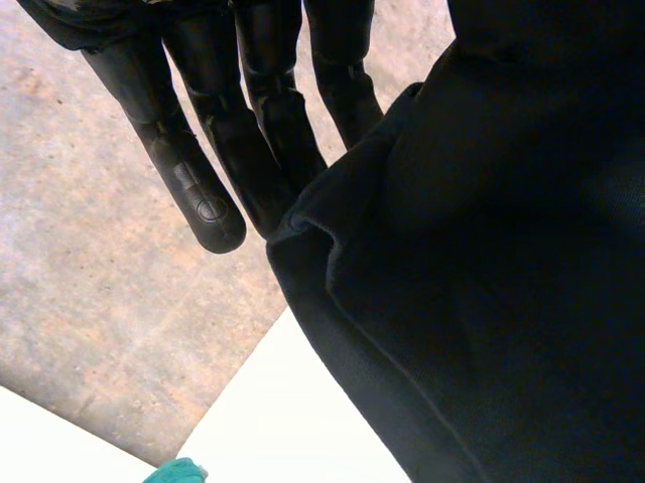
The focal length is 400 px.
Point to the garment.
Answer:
(484, 282)

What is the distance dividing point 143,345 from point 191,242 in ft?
0.501

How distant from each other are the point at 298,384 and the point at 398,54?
0.446 meters

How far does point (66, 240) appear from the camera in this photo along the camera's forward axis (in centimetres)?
48.6

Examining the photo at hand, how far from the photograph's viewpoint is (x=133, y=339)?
20.37 inches

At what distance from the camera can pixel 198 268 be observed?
0.522 metres

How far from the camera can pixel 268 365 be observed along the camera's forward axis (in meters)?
0.453

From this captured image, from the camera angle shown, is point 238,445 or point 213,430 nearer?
point 238,445

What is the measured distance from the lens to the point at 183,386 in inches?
21.20

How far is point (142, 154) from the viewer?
1.610ft

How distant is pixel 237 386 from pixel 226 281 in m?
0.137

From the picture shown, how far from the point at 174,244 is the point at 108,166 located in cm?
12.3

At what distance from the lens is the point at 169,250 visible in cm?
51.2

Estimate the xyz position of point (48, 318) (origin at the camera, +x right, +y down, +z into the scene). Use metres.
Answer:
(-0.346, 0.093, 0.494)

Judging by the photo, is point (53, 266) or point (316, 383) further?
point (53, 266)

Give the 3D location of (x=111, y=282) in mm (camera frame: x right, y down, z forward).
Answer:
(-271, 48, 503)

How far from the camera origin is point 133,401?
1.732 feet

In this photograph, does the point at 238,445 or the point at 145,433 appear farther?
the point at 145,433
